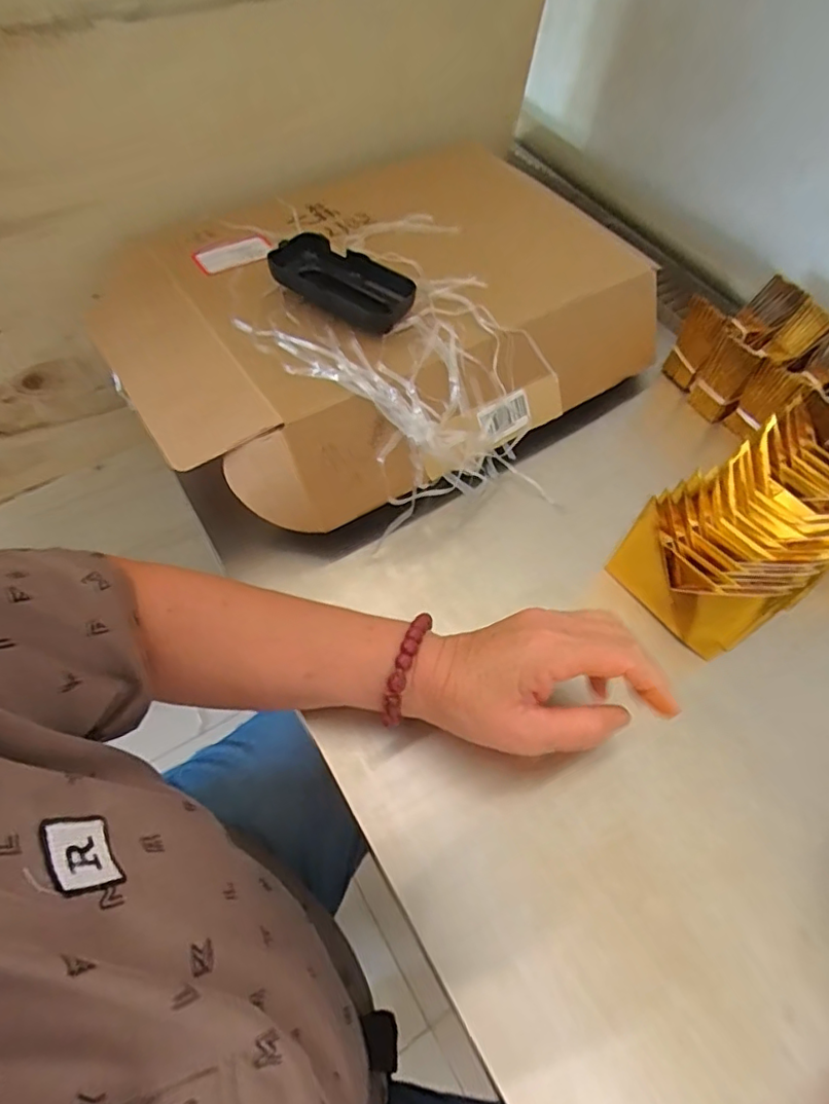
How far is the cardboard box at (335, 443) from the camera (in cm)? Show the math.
Opposite edges: (161, 455), (611, 232)
Physical size ~ 42.8 cm
Size in pixels = sqrt((611 - 161)**2 + (455 - 232)**2) = 502 px
Focal length ~ 600 px
Depth = focal length * physical size / size in pixels = 600 * 42.8 / 502 = 51.2 cm
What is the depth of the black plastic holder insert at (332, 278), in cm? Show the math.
Opposite edges: (273, 249), (404, 318)
Physical size ~ 11.3 cm
Size in pixels = sqrt((404 - 273)**2 + (318 - 249)**2) = 148 px
Depth = focal length * physical size / size in pixels = 600 * 11.3 / 148 = 45.8 cm
